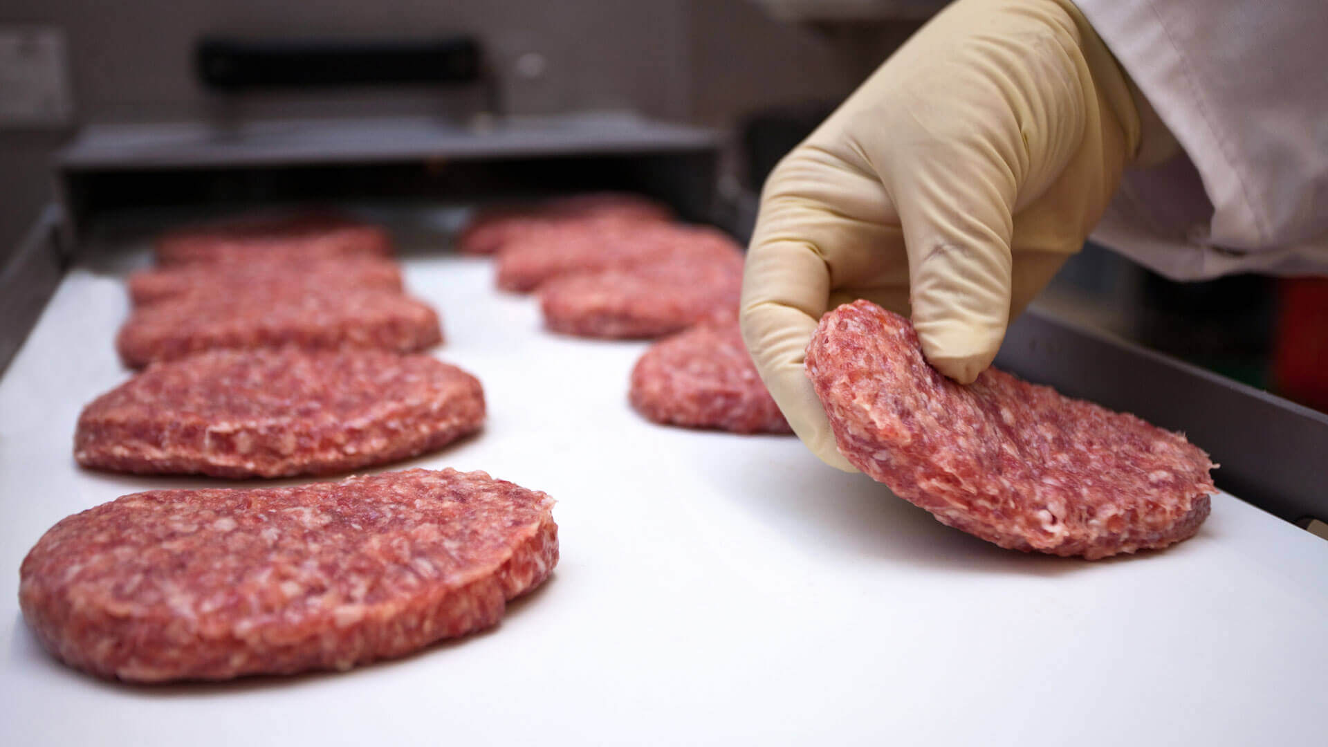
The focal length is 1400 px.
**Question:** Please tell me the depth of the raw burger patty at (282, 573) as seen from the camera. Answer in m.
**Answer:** 0.299

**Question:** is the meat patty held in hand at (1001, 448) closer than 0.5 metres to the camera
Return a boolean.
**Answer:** True

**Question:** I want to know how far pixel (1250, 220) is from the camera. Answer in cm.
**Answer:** 39.2

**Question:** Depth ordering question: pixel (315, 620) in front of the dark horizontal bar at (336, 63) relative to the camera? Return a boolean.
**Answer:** True

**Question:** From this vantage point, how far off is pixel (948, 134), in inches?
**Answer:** 14.1

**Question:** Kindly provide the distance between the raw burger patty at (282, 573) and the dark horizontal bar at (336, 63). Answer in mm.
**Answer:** 545

